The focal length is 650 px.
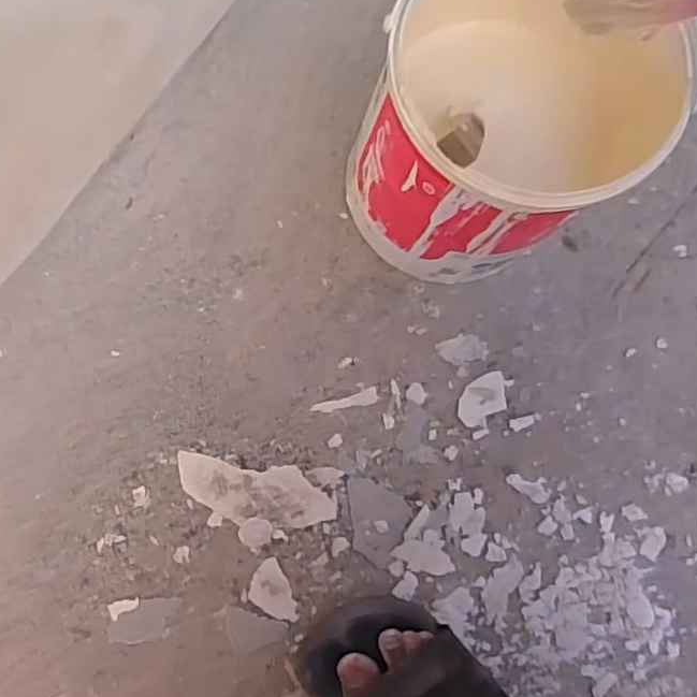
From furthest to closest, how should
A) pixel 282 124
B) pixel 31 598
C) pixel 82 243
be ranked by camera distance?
1. pixel 282 124
2. pixel 82 243
3. pixel 31 598

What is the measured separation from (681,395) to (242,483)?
0.382 metres

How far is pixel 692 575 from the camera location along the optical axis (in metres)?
0.592

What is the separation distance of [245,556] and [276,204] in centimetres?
30.3

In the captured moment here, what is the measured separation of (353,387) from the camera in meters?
0.557

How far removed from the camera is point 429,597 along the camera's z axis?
53.7 cm

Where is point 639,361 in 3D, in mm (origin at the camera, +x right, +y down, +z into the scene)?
(241, 13, 603)

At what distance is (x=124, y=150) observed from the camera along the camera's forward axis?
21.89 inches

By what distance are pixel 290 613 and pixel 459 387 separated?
234 mm

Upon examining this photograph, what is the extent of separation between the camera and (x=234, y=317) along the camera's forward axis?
1.809 ft

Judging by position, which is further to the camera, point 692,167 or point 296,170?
point 692,167

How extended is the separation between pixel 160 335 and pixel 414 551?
0.275 metres

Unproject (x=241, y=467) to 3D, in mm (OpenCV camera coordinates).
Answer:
(-91, 100, 530)

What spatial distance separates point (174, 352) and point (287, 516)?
0.166 m

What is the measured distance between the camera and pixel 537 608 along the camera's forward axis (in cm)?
55.3

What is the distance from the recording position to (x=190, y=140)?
57.0 centimetres

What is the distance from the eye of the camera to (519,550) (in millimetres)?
554

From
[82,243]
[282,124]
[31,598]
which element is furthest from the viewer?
[282,124]

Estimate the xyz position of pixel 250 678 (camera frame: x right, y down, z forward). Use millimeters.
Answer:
(-79, 264, 503)

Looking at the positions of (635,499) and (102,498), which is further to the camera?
(635,499)

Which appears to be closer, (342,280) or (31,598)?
(31,598)

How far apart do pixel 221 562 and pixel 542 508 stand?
26.8 cm

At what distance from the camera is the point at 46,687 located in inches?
18.51
